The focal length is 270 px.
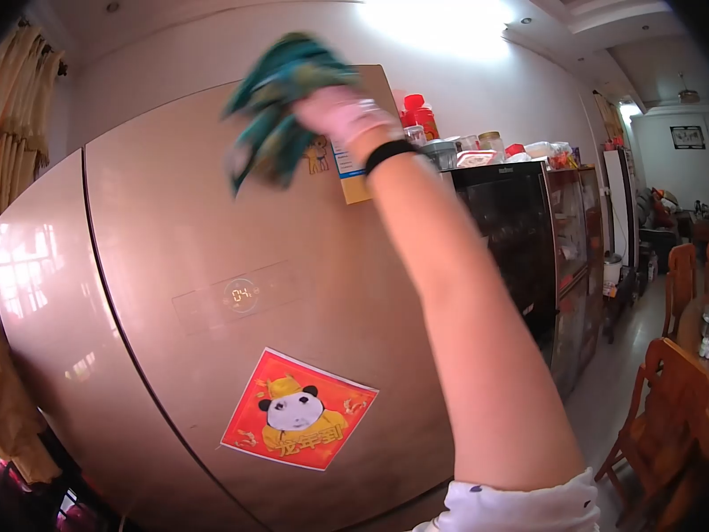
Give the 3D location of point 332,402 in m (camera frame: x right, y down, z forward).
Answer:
(-0.034, 0.219, 0.402)

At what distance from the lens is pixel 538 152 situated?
1.040 m

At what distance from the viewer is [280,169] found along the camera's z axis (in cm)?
32.7

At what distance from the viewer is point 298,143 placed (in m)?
0.337

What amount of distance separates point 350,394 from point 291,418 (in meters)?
0.106

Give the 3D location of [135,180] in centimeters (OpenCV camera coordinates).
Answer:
(-111.6, -44.6, 102.1)

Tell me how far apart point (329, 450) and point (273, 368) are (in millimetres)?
204

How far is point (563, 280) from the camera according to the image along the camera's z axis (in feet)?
3.224

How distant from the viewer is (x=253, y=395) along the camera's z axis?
359 millimetres

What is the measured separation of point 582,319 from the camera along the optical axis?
116.0 cm

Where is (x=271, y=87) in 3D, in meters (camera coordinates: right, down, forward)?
(-0.104, -0.229, 0.283)

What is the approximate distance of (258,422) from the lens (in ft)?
1.191

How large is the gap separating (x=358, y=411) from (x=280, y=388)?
14.4cm

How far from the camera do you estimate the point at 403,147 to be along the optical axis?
0.262 meters

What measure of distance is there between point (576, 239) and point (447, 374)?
136.5 centimetres

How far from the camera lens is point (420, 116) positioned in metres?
0.975
